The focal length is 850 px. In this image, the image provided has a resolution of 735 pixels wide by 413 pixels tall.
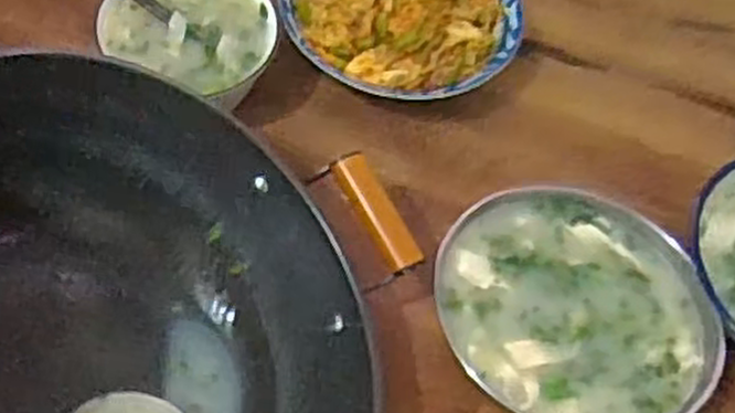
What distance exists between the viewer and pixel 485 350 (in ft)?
1.96

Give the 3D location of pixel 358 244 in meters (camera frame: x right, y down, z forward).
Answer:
(-0.010, 0.026, 0.600)

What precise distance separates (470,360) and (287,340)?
0.393ft

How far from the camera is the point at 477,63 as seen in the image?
2.400 feet

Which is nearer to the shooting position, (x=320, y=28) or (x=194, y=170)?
(x=194, y=170)

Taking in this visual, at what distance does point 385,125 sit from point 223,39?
0.16 m

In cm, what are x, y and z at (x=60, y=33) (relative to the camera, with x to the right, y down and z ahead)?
(-27.8, -15.9, 73.5)

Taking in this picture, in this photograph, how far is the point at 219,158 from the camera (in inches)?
23.85

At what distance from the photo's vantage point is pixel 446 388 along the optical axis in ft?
2.11

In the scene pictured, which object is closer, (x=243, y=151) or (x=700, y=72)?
(x=243, y=151)

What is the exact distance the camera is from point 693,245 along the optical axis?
665mm

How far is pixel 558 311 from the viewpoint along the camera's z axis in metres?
0.63

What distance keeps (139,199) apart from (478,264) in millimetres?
243

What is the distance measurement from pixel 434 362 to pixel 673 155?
0.29 m

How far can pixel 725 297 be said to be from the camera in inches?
25.62

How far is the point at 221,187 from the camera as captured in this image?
609mm

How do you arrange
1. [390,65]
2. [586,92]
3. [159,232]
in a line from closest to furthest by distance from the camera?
[159,232], [390,65], [586,92]

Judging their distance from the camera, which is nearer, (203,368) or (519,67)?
(203,368)

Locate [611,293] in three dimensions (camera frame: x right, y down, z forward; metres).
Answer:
(0.160, 0.059, 0.644)

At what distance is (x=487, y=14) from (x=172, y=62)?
0.27 m

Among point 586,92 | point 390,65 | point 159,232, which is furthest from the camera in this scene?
point 586,92

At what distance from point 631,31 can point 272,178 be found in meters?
0.46

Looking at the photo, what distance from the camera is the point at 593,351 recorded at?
0.61m
